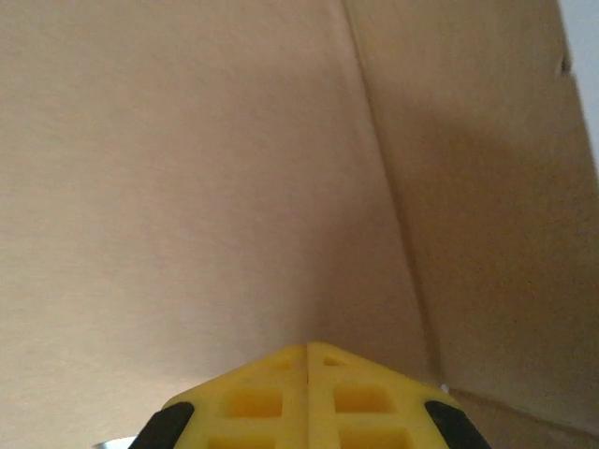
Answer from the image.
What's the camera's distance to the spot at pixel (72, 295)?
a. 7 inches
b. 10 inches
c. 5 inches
c
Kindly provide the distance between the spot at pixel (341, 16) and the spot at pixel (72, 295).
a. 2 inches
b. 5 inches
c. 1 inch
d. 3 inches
b
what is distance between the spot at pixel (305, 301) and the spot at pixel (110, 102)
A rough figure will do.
3 inches
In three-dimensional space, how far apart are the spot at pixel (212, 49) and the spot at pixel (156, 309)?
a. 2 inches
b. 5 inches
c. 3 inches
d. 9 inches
c
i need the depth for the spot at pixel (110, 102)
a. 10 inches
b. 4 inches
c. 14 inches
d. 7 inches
b
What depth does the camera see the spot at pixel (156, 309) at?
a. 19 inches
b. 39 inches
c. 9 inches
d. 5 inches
d
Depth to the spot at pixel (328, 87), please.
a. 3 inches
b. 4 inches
b
